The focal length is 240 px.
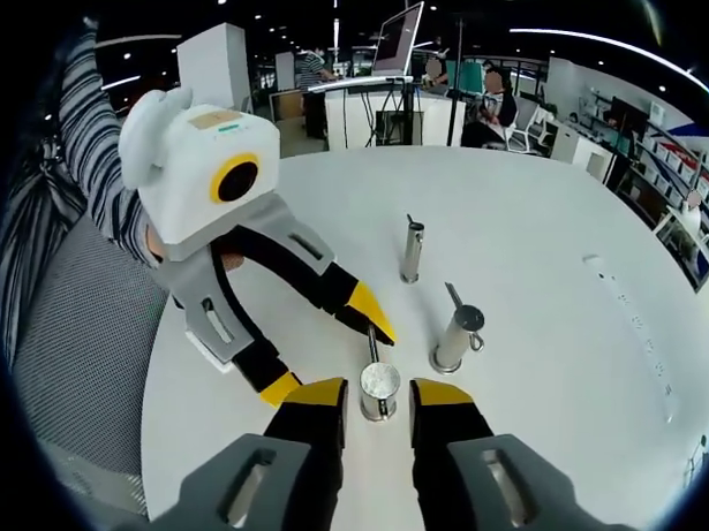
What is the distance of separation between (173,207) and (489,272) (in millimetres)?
275

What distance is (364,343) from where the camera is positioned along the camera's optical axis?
19.1 centimetres

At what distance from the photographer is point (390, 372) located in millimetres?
109

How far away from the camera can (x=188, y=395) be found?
154mm

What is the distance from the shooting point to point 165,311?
8.62 inches

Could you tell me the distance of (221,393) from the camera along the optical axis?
0.522 feet

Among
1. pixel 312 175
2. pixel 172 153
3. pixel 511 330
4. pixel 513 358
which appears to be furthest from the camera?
pixel 312 175

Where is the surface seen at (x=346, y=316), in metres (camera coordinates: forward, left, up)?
(0.157, 0.005, -0.033)

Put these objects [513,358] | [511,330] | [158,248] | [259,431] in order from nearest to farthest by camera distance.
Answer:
[158,248]
[259,431]
[513,358]
[511,330]

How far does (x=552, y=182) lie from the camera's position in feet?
1.43

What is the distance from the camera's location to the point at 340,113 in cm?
173.9

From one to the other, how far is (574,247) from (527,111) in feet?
7.99

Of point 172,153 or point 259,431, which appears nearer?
point 172,153

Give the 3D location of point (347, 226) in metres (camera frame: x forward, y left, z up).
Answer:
(0.305, 0.009, 0.049)

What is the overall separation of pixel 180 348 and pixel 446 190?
425mm

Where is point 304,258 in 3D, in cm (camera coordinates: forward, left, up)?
(14.9, 3.1, 0.4)

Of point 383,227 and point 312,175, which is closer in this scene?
point 383,227

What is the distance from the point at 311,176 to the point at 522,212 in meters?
0.37

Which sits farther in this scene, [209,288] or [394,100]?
[394,100]

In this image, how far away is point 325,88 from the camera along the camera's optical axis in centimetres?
47.1

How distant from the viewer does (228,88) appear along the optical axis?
2537 mm

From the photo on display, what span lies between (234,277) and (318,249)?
0.489ft

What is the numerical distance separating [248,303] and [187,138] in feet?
0.60
